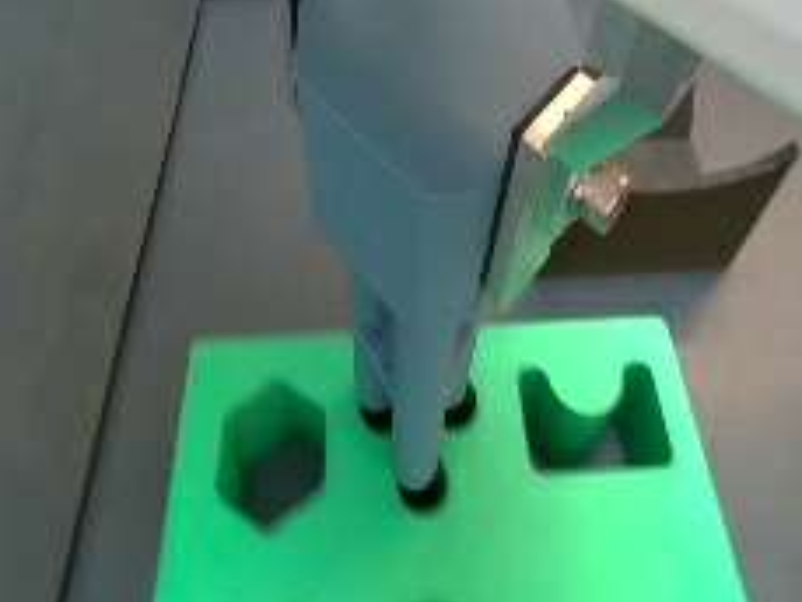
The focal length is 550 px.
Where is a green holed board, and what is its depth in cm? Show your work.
Position in the image: (541, 558)
Edges: (166, 519), (719, 519)
Size in the image = 719 - 166 = 553 px
True size ≈ 22.7 cm
Depth = focal length · true size / size in the image = 550 · 22.7 / 553 = 22.6 cm
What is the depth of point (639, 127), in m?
0.100
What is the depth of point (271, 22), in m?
0.455
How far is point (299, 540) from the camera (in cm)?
22.3
